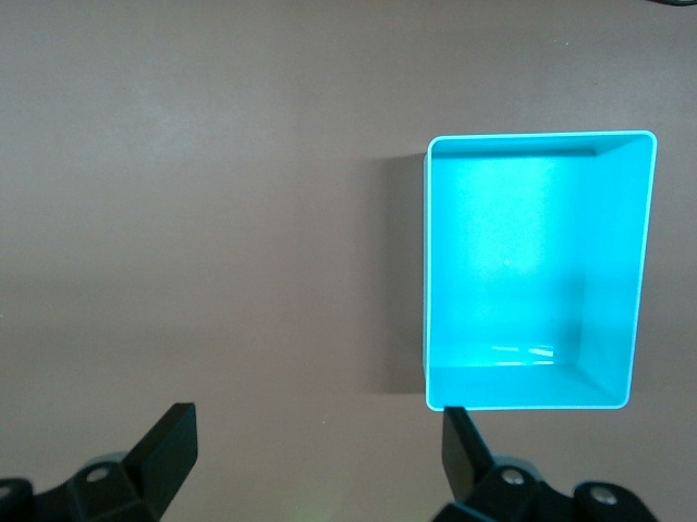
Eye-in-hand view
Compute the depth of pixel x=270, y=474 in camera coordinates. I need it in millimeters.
643
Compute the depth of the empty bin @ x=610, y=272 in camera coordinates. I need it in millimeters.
510
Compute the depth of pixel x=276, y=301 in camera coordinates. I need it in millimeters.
588
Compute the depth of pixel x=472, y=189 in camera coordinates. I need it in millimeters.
549
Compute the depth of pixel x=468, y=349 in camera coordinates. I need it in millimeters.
592
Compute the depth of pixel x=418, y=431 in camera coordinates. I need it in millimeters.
621
